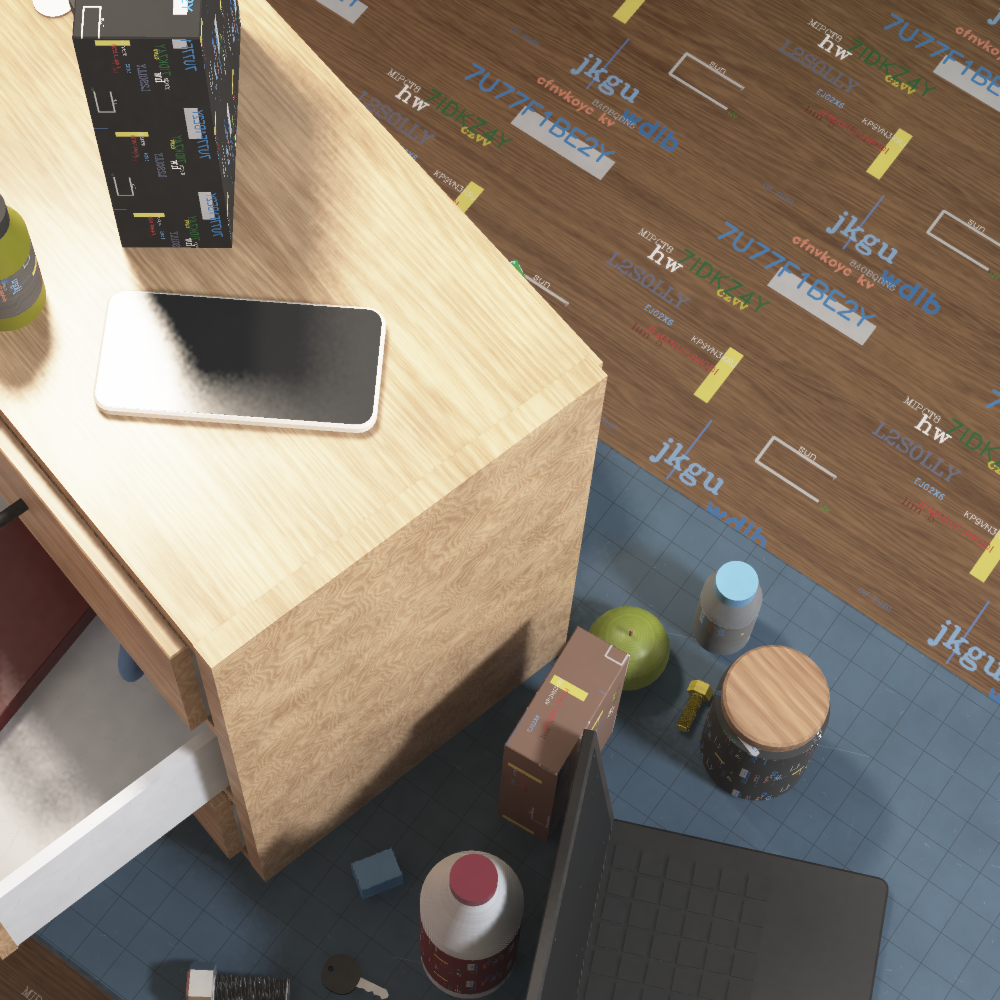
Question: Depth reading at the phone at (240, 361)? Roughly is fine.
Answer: About 4 feet

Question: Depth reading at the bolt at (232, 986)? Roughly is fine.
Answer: About 5 feet

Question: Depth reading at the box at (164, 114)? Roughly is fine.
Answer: About 4 feet

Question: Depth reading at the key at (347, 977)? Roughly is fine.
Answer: About 5 feet

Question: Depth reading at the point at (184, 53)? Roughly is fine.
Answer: About 4 feet

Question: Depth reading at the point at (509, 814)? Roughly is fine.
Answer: About 5 feet

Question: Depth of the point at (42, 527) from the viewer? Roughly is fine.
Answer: About 4 feet

